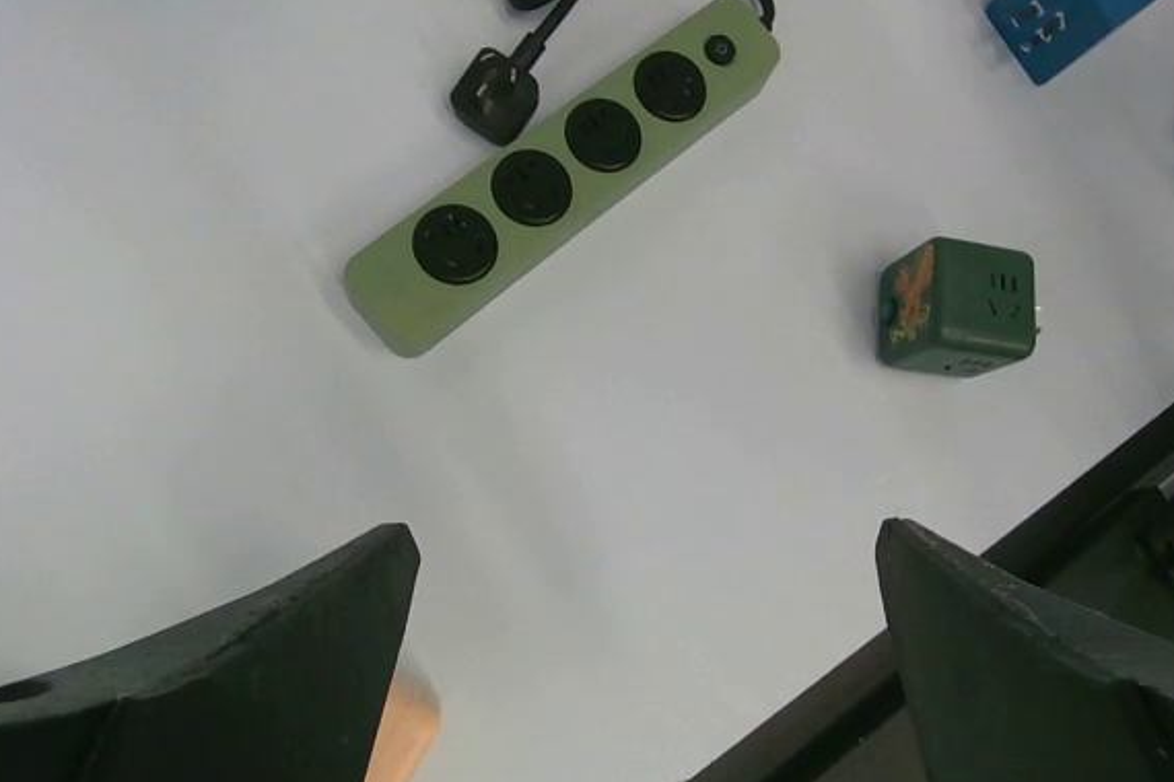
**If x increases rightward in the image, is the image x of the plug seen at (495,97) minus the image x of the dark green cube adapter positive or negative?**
negative

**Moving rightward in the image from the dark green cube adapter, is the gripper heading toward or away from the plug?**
away from

